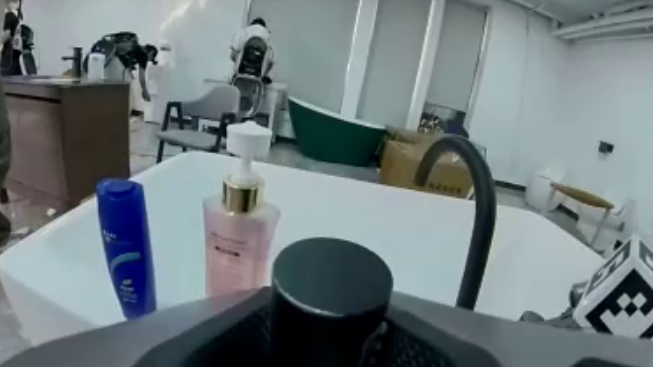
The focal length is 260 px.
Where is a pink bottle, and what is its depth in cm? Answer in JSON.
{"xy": [241, 223], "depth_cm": 21.7}
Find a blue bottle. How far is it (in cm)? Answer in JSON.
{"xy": [123, 223], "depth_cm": 22.2}
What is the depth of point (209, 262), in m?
0.230
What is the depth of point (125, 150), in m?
1.327
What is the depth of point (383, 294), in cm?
7.8
